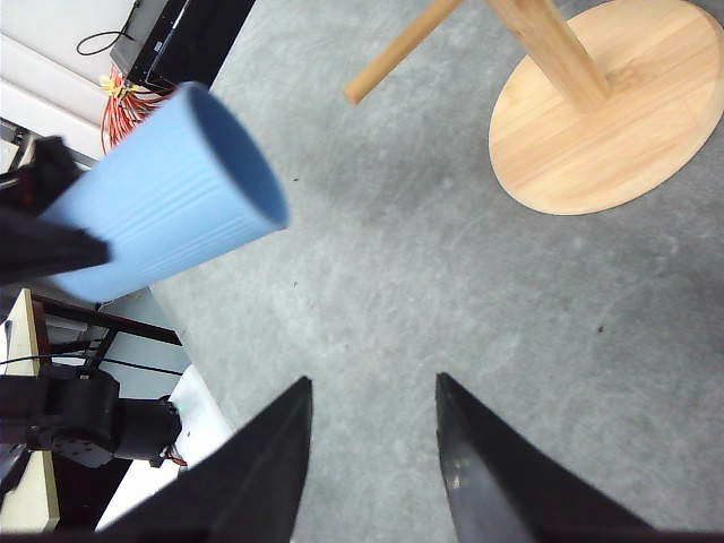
point (x=670, y=416) depth from viewpoint - 251mm
point (x=413, y=326) depth (from camera) - 384mm
more distant: point (x=88, y=376) or point (x=439, y=136) - point (x=88, y=376)
camera range to point (x=617, y=399) - 270mm
Euclidean distance point (x=210, y=97) to point (x=670, y=416) - 260mm
point (x=210, y=97) range from camera - 216mm
depth reading for point (x=514, y=167) - 354mm
